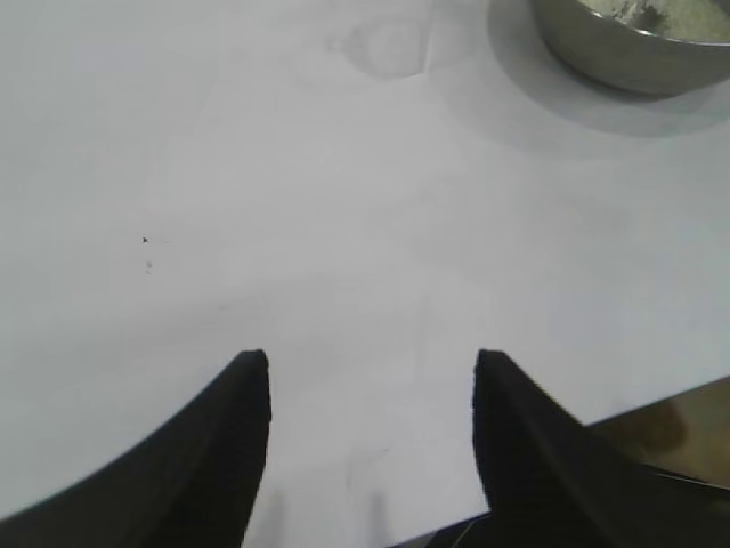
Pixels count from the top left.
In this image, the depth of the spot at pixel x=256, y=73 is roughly 445 millimetres.
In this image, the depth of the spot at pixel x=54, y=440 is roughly 326 millimetres.
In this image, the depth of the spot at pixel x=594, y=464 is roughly 81 millimetres.
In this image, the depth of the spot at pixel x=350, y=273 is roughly 370 millimetres.
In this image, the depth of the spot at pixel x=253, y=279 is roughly 369 millimetres.
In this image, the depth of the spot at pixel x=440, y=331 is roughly 353 millimetres.
